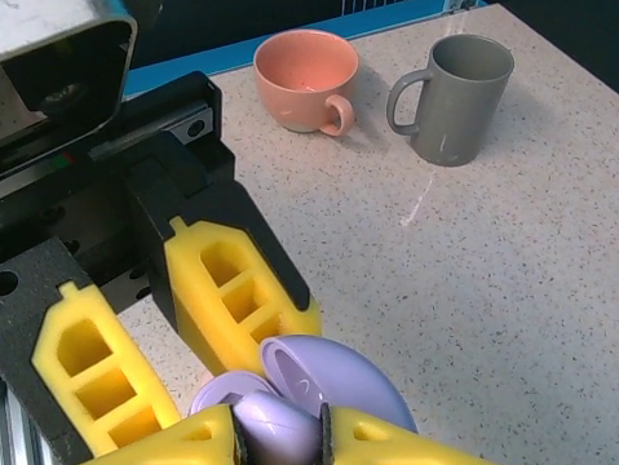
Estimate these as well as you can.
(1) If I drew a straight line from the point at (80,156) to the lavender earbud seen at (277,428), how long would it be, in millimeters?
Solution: about 85 millimeters
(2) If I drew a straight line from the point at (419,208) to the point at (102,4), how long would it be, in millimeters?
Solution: about 489 millimeters
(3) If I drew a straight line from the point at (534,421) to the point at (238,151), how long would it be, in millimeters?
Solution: about 396 millimeters
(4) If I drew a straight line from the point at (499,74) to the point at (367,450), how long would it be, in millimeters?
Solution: about 516 millimeters
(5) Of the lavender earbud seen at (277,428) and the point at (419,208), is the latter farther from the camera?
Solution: yes
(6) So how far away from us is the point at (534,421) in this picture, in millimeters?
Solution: about 404 millimeters
